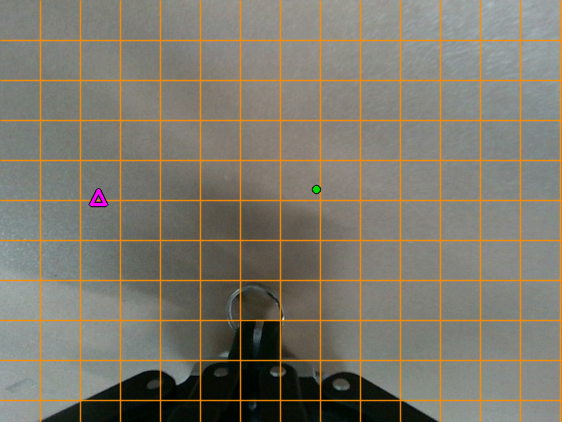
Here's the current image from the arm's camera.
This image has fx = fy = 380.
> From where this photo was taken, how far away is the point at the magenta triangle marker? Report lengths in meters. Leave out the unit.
0.131
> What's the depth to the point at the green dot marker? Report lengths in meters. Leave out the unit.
0.128
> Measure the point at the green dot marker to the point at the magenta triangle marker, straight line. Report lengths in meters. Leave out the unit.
0.075
